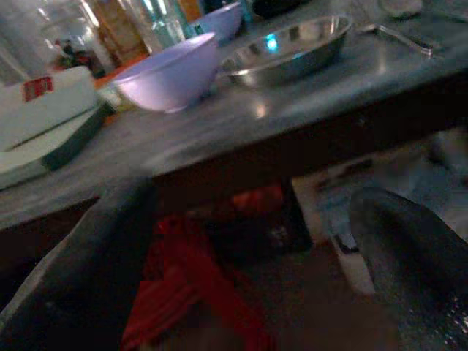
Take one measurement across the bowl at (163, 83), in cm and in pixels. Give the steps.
True size ≈ 12.0 cm
Endpoints: (129, 100), (219, 58)
Size in pixels = √((219 − 129)² + (100 − 58)²) = 99 px
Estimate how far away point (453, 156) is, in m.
0.823
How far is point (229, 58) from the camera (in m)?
0.375
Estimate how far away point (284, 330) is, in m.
0.875
